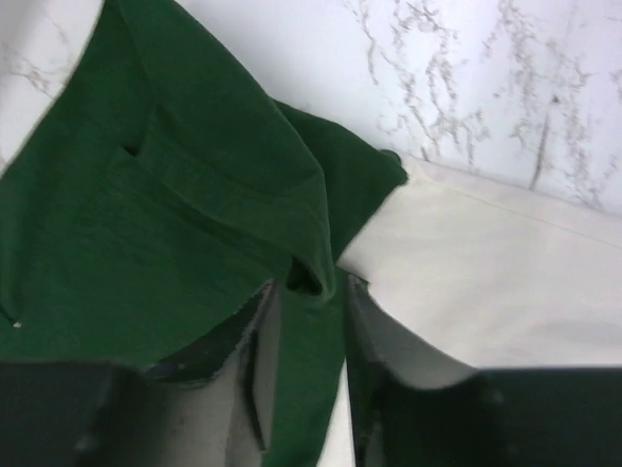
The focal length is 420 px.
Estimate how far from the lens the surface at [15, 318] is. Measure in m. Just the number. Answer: 0.260
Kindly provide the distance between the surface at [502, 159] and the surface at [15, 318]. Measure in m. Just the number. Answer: 0.323
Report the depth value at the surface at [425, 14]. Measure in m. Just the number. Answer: 0.264
